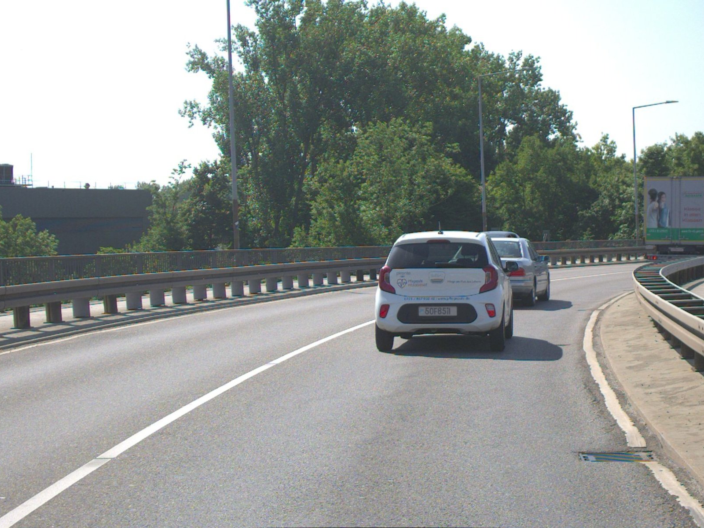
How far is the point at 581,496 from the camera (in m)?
8.80

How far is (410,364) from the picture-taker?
1738 centimetres

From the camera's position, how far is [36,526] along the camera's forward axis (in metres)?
8.01

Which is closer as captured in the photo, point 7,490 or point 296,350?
point 7,490

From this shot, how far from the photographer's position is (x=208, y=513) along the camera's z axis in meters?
8.17

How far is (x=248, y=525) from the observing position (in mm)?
7919

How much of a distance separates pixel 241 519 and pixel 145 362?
940 centimetres

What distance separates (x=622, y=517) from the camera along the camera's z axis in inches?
320

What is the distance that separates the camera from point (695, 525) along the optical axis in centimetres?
771

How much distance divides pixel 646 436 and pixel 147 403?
14.9 feet

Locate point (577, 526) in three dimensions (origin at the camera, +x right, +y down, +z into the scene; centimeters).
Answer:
(119, 138, 796)

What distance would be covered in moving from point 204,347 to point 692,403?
836 cm

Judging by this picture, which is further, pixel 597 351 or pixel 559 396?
pixel 597 351

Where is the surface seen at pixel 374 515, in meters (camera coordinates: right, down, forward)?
(0.12, 1.33, 8.06)

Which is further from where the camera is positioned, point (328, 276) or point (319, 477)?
point (328, 276)

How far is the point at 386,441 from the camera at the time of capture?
11.0 m

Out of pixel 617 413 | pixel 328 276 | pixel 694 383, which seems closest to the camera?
pixel 617 413

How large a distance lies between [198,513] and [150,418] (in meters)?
4.04

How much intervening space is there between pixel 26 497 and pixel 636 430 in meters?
4.88

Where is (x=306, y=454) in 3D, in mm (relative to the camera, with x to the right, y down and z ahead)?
(-309, 1294, 10321)

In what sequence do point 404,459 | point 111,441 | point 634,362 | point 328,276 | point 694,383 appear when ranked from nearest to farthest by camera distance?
point 404,459, point 111,441, point 694,383, point 634,362, point 328,276

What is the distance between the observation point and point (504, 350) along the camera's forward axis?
17880mm

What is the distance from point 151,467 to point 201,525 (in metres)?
1.86
